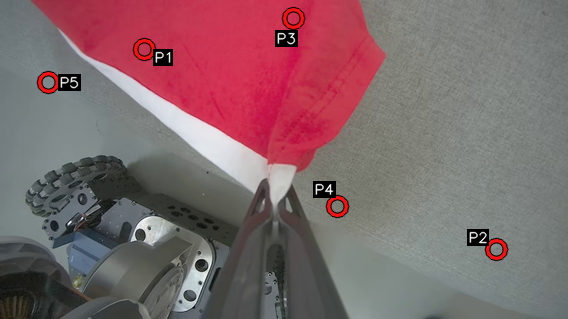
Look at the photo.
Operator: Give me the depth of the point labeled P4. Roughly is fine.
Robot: Roughly 7 inches
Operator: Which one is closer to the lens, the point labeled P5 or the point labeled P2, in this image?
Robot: The point labeled P2
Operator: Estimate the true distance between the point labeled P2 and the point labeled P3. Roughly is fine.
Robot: Roughly 10 inches
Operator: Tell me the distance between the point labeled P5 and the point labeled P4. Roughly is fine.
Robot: Roughly 14 inches
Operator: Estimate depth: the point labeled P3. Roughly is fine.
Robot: Roughly 7 inches
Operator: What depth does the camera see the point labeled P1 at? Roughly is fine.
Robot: Roughly 7 inches
